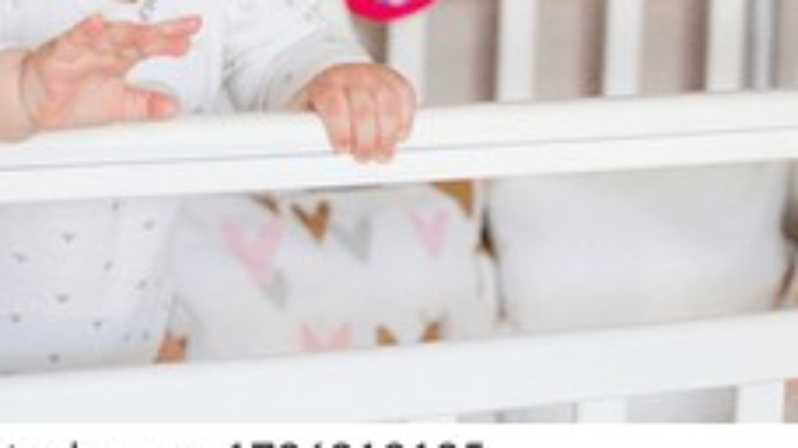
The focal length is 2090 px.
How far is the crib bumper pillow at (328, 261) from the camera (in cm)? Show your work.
Opposite edges: (174, 284), (494, 263)
True span ≈ 26.4 cm
Apparent span = √((494 − 174)² + (284 − 263)²) = 321 px
Depth = focal length × true span / apparent span = 2090 × 26.4 / 321 = 171.9 cm
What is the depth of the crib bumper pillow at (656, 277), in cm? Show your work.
Opposite edges: (496, 279), (785, 279)
True span ≈ 25.1 cm
Apparent span = 785 − 496 = 289 px
Depth = focal length × true span / apparent span = 2090 × 25.1 / 289 = 181.5 cm
